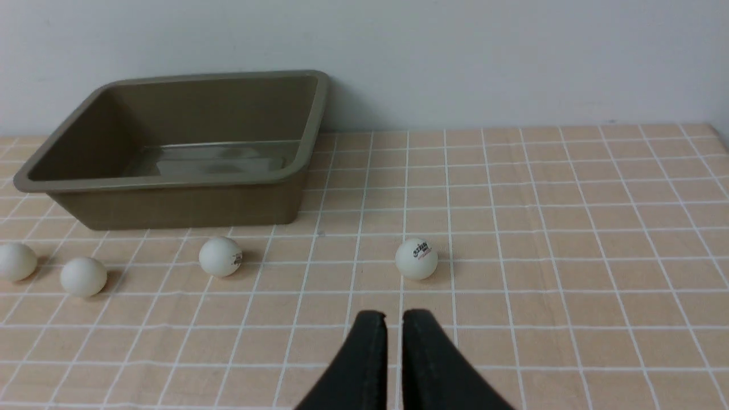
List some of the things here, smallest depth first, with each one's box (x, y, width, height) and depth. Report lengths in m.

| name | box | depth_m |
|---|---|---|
| white ball | [395, 239, 43, 41] | 0.467 |
| white ball | [60, 257, 47, 40] | 0.494 |
| white ball | [199, 237, 44, 40] | 0.495 |
| white ball | [0, 243, 38, 38] | 0.522 |
| dark brown bin | [14, 71, 315, 159] | 0.688 |

